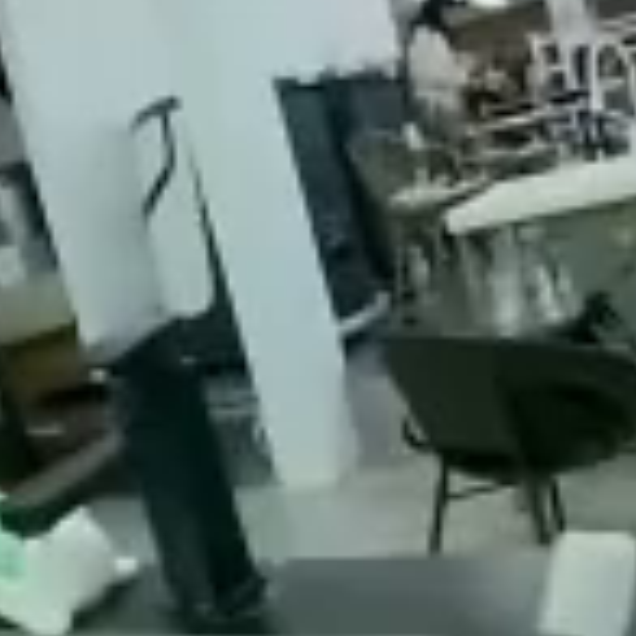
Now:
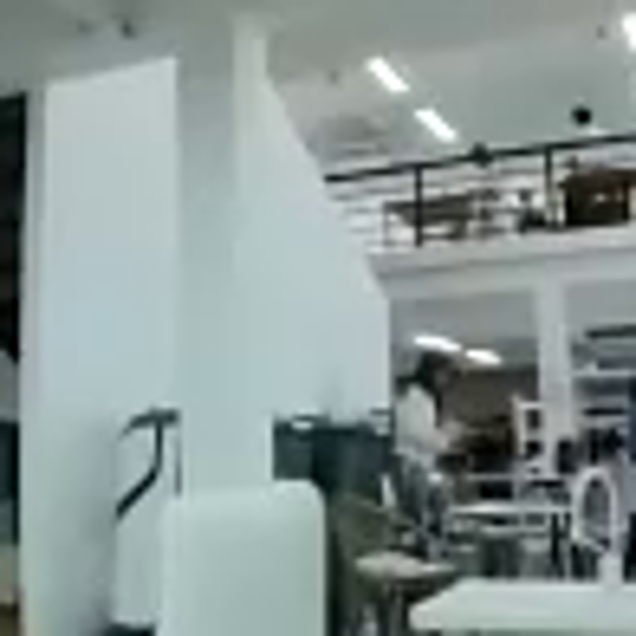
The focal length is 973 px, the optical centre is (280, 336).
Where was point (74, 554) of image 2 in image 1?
[114, 263]
